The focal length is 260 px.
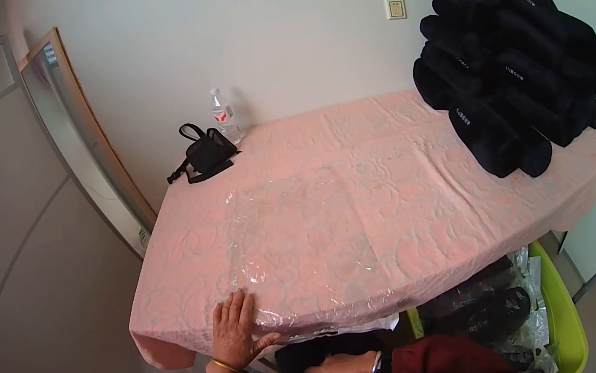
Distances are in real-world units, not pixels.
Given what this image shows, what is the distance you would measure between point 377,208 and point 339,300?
0.770 ft

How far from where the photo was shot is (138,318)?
445 millimetres

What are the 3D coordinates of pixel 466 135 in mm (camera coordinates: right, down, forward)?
(478, -141, 612)

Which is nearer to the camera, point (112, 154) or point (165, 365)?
point (165, 365)

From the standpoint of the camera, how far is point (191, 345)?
1.617 feet

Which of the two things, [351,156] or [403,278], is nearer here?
[403,278]

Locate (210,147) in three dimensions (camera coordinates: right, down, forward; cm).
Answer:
(-31.7, -14.2, 89.8)

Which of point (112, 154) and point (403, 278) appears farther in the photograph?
point (112, 154)

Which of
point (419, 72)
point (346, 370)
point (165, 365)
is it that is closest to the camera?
point (346, 370)

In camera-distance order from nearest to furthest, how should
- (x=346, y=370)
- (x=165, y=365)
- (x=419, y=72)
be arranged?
(x=346, y=370), (x=165, y=365), (x=419, y=72)

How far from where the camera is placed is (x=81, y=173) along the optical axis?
3.431ft

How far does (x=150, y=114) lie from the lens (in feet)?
4.881

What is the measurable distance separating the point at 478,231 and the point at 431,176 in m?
0.197

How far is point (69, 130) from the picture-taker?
865 millimetres

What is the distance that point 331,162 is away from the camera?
731 mm

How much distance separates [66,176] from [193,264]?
31.82 inches

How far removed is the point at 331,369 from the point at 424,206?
40.0 centimetres

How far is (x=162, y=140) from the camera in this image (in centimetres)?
154.5

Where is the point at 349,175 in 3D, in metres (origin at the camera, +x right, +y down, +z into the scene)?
(0.136, -0.029, 0.673)

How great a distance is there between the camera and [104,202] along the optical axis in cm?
127.7

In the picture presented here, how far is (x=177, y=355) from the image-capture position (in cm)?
52.7

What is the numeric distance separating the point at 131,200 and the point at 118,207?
1.580 ft

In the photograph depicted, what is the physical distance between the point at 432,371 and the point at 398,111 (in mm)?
821
